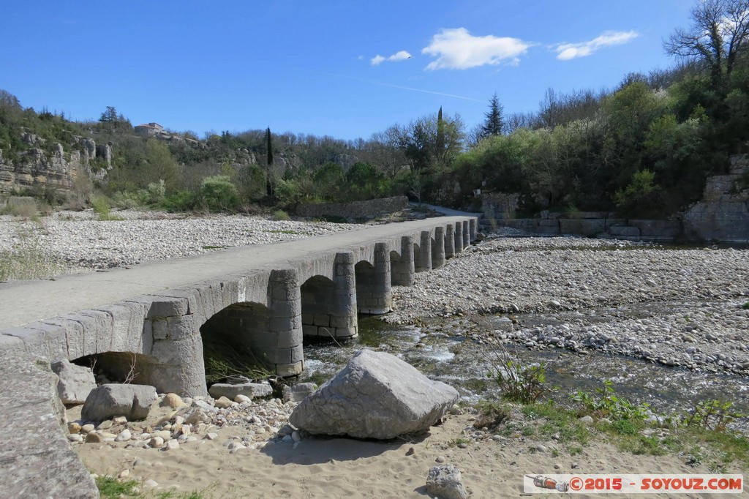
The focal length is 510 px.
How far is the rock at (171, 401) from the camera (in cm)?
574.6
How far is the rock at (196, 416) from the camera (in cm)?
529.3
